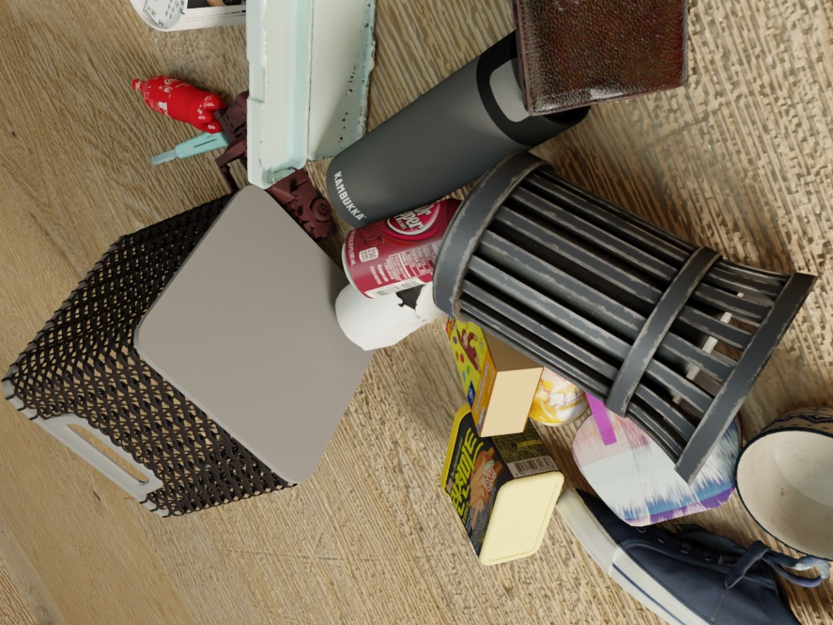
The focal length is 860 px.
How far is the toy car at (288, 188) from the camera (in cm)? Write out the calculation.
Edge pixels: (222, 109), (321, 241)
True size parallel to the image plane ~ 17.0 cm
Apparent size = sqrt((321 - 222)**2 + (241 - 109)**2) = 165 px
Depth = focal length * true size / apparent size = 860 * 17.0 / 165 = 88.6 cm
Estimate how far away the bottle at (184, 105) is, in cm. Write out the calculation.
Edge pixels: (131, 85), (219, 121)
True size parallel to the image plane ~ 10.3 cm
Apparent size = sqrt((219 - 131)**2 + (121 - 85)**2) = 95 px
Depth = focal length * true size / apparent size = 860 * 10.3 / 95 = 93.2 cm
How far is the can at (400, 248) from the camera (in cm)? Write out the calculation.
Edge pixels: (342, 247), (458, 207)
True size parallel to the image plane ~ 10.6 cm
Apparent size = sqrt((458 - 342)**2 + (247 - 207)**2) = 123 px
Depth = focal length * true size / apparent size = 860 * 10.6 / 123 = 74.1 cm
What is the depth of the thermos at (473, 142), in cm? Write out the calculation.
Edge pixels: (327, 192), (587, 107)
True size parallel to the image plane ~ 22.6 cm
Apparent size = sqrt((587 - 327)**2 + (192 - 107)**2) = 274 px
Depth = focal length * true size / apparent size = 860 * 22.6 / 274 = 70.9 cm
